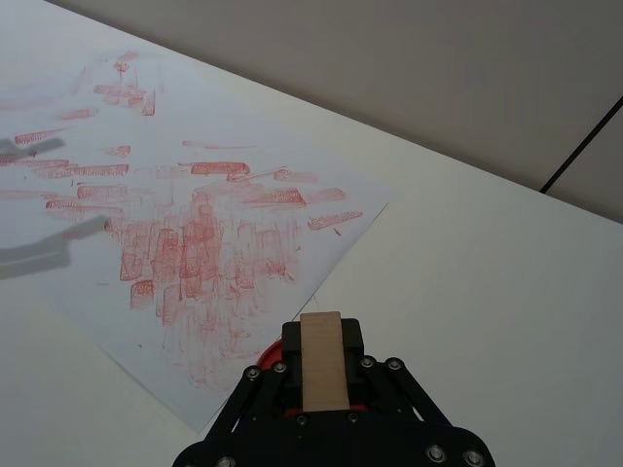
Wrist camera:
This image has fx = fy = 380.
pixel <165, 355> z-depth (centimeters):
20
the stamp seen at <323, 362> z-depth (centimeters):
15
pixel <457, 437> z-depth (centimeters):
10
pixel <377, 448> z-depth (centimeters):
10
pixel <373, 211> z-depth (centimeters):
29
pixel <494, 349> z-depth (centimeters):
23
